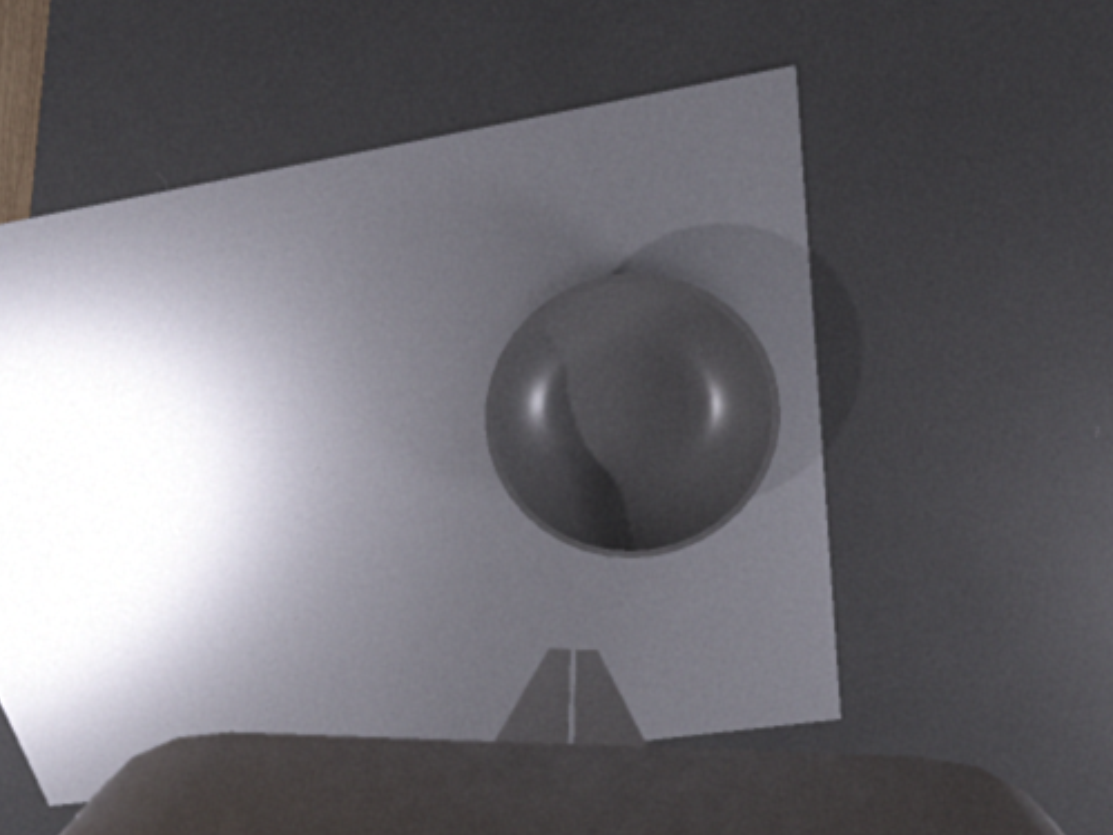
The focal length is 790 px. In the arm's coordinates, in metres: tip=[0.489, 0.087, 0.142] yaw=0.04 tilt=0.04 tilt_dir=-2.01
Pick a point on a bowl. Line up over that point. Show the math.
Bowl: pixel (632, 416)
Where the gripper would land: (587, 409)
Offset right in the picture ≈ 0.017 m
Offset up in the picture ≈ -0.002 m
Picture right, in the arm's axes = (cos(yaw), sin(yaw)) = (cos(0.04), sin(0.04)) = (0.999, 0.040)
Picture up, in the arm's axes = (-sin(yaw), cos(yaw)) = (-0.040, 0.999)
Move = offset right × picture right + offset up × picture up = 0.017 × (0.999, 0.040) + (-0.002) × (-0.040, 0.999) = (0.017, -0.001) m
New position = tip + move = (0.489, 0.087) + (0.017, -0.001) = (0.506, 0.086) m
Distance to move = √(0.017² + (-0.001)²) = 0.017 m
Lined up to begin with (within 0.02 m)? 0.017 < 0.02, so yes
